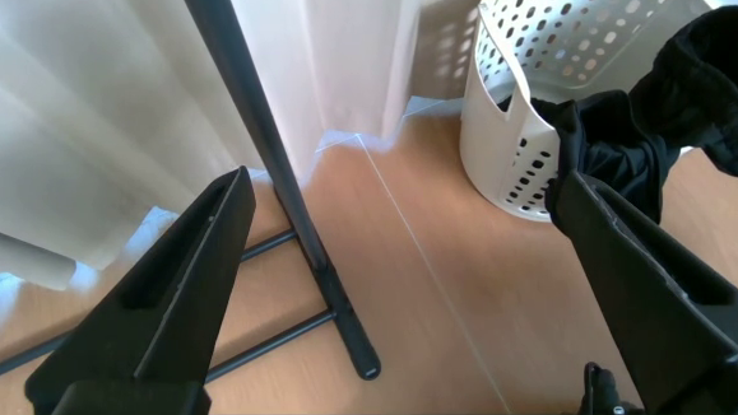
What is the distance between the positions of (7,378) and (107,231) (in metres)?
0.303

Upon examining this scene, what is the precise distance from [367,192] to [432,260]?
187mm

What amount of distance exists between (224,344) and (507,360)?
1.592 feet

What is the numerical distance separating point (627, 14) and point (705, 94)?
29.4 centimetres

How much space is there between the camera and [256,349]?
0.709 metres

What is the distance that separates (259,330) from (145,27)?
1.624 ft

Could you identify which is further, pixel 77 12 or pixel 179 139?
pixel 179 139

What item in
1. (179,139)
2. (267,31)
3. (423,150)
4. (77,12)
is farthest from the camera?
(423,150)

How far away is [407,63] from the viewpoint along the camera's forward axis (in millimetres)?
691

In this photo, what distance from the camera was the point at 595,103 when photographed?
0.507 meters

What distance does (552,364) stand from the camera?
0.704 meters

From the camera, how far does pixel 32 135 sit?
0.512 m

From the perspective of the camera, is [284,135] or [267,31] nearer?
[267,31]

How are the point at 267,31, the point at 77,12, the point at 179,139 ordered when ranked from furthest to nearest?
the point at 179,139
the point at 267,31
the point at 77,12

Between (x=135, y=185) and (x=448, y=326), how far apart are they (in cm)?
56.2

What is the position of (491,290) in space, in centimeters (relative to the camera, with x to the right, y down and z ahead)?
(22.3, 15.2, 75.6)

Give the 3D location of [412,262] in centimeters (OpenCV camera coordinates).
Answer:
(8.2, 10.3, 77.9)

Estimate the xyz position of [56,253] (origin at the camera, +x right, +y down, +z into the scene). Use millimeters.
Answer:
(-499, 75, 678)

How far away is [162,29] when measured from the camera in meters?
0.492

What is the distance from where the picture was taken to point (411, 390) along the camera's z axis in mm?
692

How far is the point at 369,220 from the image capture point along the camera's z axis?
815 mm

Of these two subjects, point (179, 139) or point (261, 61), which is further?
point (179, 139)

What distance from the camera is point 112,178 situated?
2.122 feet
